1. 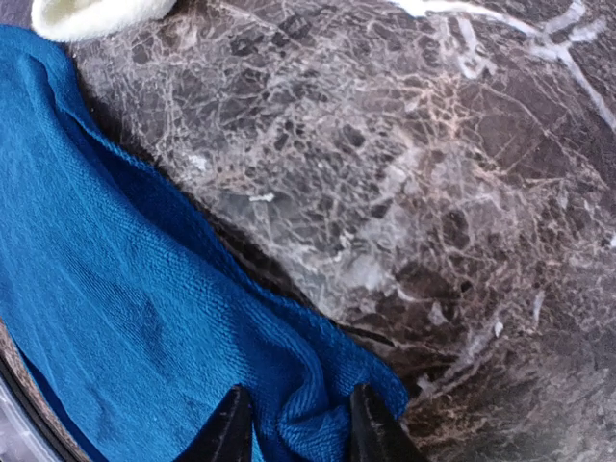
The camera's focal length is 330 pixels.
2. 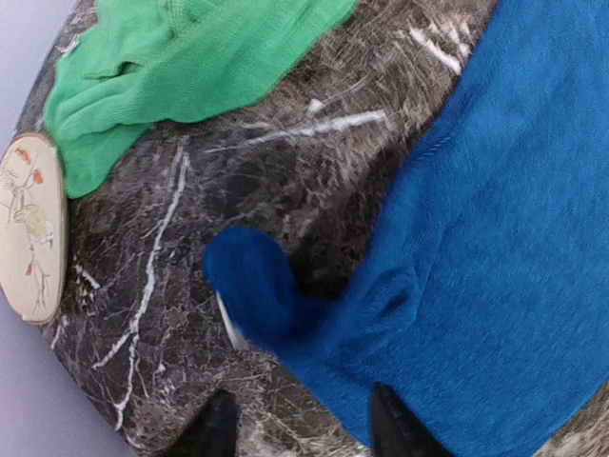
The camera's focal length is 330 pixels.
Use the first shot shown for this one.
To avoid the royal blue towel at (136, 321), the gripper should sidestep right.
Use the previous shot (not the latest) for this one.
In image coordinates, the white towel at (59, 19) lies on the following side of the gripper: left.
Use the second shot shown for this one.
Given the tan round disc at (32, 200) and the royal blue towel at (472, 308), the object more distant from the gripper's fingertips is the tan round disc.
